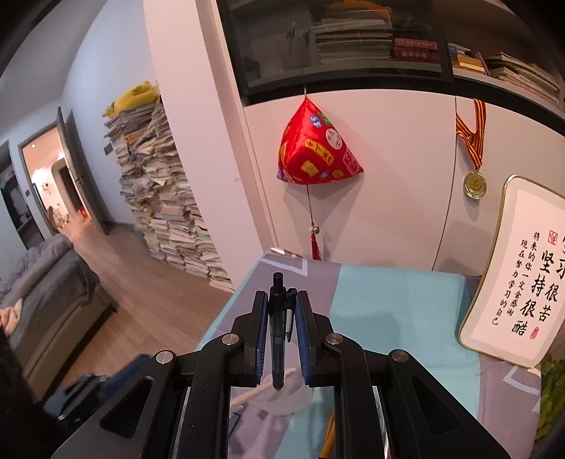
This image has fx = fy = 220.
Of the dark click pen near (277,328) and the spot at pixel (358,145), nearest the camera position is the dark click pen near (277,328).
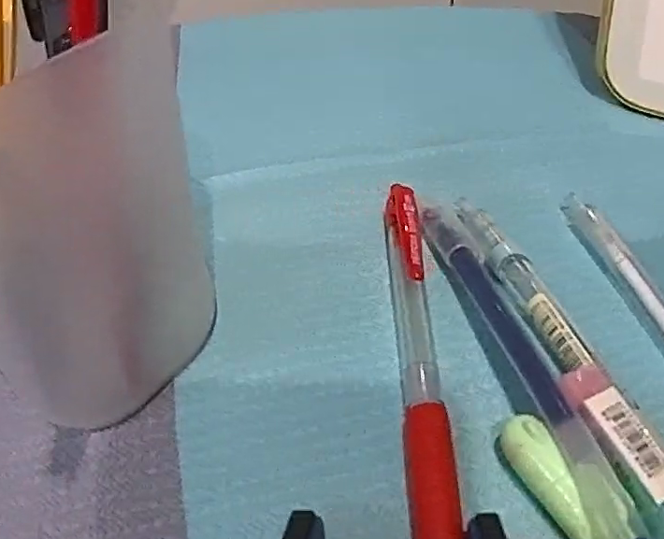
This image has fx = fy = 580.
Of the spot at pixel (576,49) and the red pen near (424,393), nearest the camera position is the red pen near (424,393).
